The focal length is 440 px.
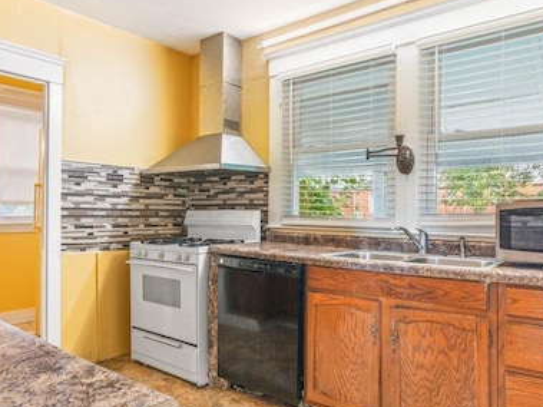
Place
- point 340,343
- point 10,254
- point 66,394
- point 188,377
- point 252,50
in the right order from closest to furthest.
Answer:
point 66,394
point 340,343
point 188,377
point 252,50
point 10,254

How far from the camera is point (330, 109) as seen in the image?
10.2 feet

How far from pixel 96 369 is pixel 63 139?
8.62ft

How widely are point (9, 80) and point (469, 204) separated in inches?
160

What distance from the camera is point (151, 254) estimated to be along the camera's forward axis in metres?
3.03

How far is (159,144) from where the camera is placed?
11.7 feet

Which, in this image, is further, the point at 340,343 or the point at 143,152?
the point at 143,152

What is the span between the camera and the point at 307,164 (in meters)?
3.20

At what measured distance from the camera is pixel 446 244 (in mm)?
2521

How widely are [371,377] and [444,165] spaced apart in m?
1.28

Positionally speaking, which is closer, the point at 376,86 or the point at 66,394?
the point at 66,394

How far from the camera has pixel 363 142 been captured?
2.93 meters

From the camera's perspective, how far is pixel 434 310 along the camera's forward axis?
200 cm

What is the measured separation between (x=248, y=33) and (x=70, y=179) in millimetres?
1730

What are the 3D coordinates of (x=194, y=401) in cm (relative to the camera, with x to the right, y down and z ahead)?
(-46, 118, 257)

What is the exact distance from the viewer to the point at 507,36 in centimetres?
244

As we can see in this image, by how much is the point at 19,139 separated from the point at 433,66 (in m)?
3.86

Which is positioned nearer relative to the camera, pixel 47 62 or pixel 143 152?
pixel 47 62

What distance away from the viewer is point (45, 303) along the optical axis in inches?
111

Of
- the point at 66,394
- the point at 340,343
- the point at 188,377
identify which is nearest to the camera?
the point at 66,394

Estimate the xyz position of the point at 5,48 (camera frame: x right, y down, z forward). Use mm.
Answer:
(-1660, -967, 2618)

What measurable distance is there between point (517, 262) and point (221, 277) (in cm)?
159

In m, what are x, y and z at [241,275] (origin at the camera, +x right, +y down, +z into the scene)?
(-0.19, 0.44, 2.64)
